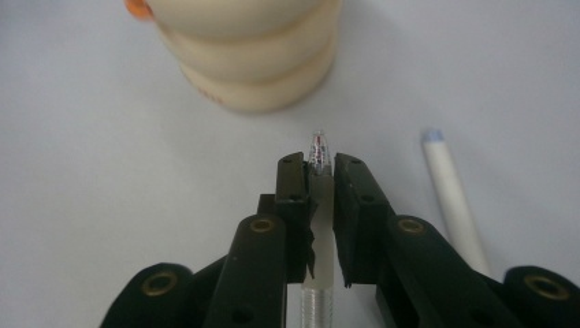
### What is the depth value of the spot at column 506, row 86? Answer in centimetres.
Estimated at 18.8 centimetres.

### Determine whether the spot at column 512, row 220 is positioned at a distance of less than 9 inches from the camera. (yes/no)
yes

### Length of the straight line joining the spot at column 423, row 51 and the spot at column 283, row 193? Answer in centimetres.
Straight line: 17.3 centimetres.

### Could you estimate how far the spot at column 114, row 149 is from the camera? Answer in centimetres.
Roughly 19.2 centimetres from the viewpoint.

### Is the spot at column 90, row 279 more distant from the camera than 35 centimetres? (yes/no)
no

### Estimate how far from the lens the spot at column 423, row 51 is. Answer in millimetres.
200 millimetres, roughly.

